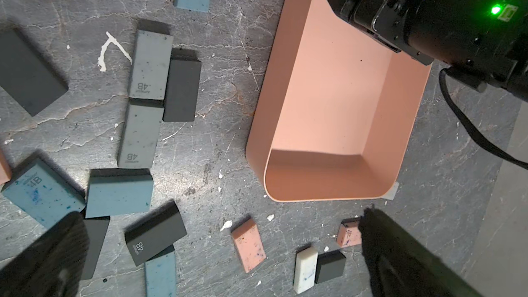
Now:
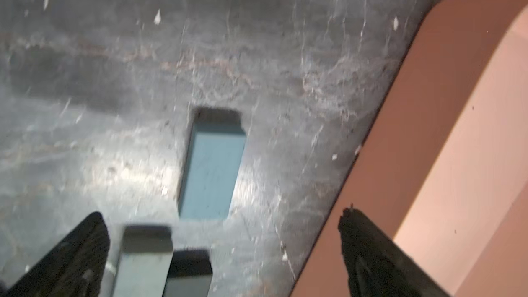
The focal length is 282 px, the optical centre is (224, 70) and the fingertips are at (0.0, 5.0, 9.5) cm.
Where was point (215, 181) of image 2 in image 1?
out of view
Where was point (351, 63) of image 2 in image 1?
out of view
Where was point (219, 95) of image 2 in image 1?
out of view
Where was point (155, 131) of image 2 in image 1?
out of view
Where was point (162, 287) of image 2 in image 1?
[167, 67]
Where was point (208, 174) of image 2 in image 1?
out of view
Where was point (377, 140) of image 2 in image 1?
out of view
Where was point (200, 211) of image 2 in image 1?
[189, 5]
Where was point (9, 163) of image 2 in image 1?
out of view
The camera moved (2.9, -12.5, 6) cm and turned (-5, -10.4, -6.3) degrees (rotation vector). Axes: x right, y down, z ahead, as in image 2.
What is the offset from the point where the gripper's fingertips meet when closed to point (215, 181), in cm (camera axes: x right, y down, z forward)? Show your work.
Match in image 1: out of view, so can't triangulate
Depth by eye ≈ 13.1 cm
Right of the camera ≈ -0.4 cm
Down from the camera ≈ 4.8 cm
Offset = (right, down, depth) − fingertips = (-0.4, 4.8, 13.1) − (0.0, 5.0, 9.5) = (-0.4, -0.2, 3.6) cm
Is that point where the fingertips would close? no
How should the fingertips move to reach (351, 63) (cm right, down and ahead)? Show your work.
Match in image 1: out of view, so can't triangulate
Depth by eye ≈ 14.2 cm
Right of the camera = (x − centre x) × depth / focal length = (351 − 224) × 14.2 / 282 = 6.4 cm
Down from the camera = (y − centre y) × depth / focal length = (63 − 70) × 14.2 / 282 = -0.4 cm
Offset = (right, down, depth) − fingertips = (6.4, -0.4, 14.2) − (0.0, 5.0, 9.5) = (6.4, -5.4, 4.7) cm
Is that point where the fingertips would close? no
